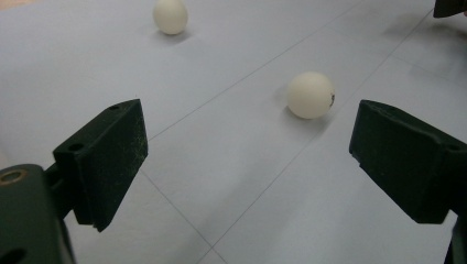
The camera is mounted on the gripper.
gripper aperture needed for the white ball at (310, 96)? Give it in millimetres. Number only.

37

